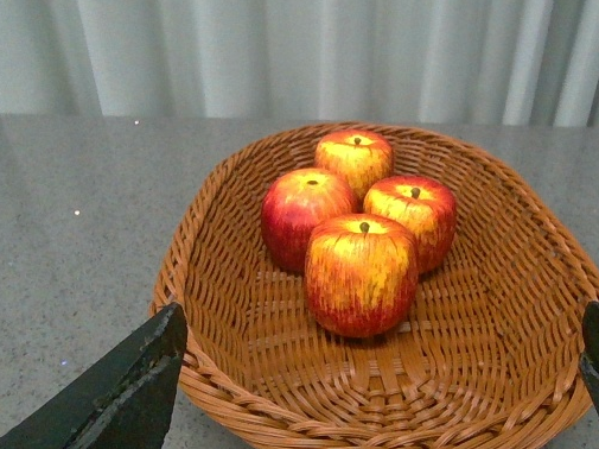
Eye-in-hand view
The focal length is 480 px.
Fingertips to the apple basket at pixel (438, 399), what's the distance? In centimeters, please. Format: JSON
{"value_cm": 17.0}
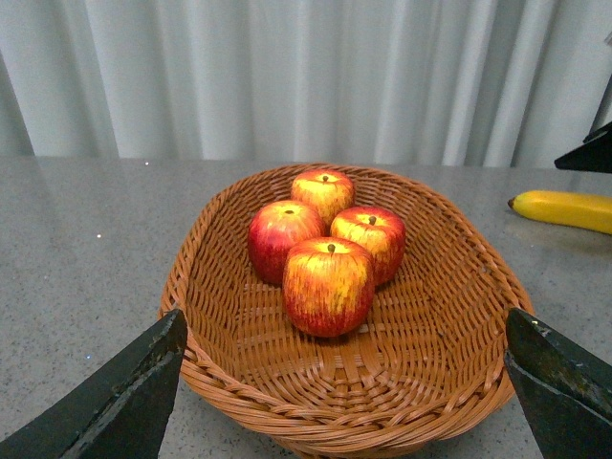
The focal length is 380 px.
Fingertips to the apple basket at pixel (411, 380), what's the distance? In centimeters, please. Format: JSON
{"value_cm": 17.5}
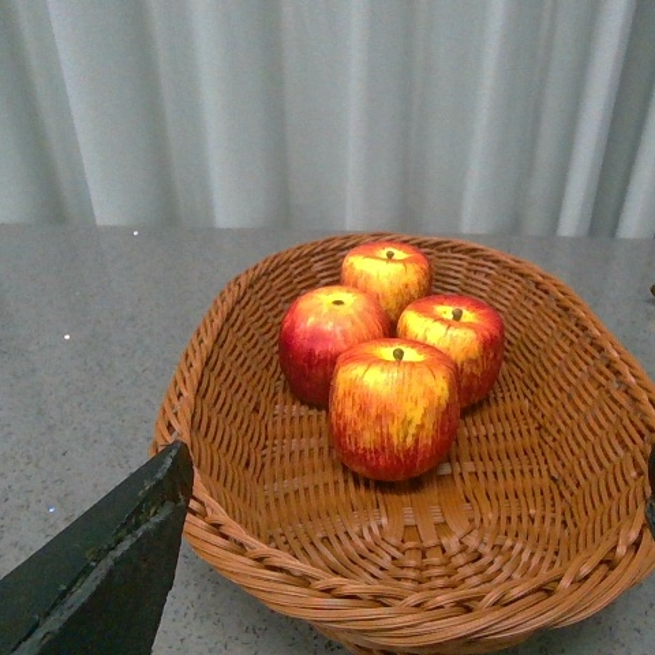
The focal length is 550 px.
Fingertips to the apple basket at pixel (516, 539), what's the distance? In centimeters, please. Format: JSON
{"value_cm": 17.6}
